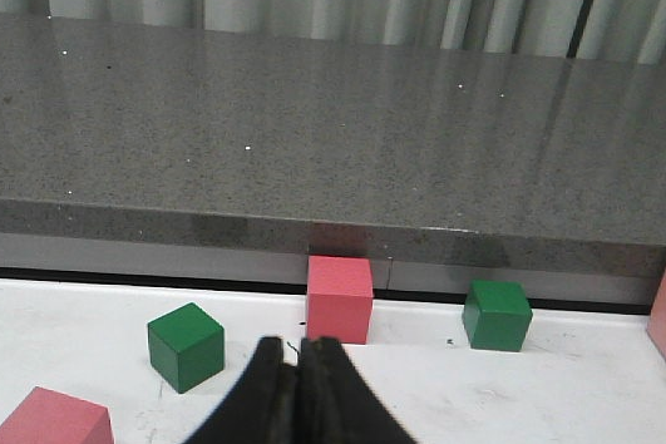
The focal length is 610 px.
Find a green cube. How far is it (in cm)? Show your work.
Location: (186, 339)
Opposite edges: (151, 364), (222, 329)
Size in pixels = √((222 − 151)² + (364 − 329)²) = 79 px
Physical size ≈ 7.3 cm
Distance = focal length × physical size ÷ size in pixels = 610 × 7.3 ÷ 79 = 56.4 cm
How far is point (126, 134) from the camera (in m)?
0.728
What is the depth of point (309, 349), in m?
0.114
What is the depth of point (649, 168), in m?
0.751
